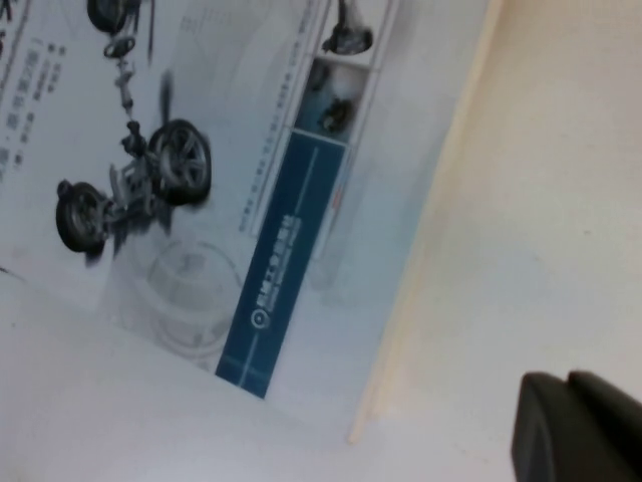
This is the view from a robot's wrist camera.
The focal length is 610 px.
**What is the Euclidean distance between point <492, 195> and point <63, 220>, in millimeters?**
Estimated: 159 millimeters.

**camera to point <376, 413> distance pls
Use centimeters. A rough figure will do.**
Roughly 20 centimeters.

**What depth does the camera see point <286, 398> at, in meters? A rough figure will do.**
0.21 meters, roughly.

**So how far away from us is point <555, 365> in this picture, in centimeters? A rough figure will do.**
About 19 centimeters.

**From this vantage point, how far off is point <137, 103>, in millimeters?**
225 millimeters from the camera.

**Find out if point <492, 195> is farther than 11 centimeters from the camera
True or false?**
true

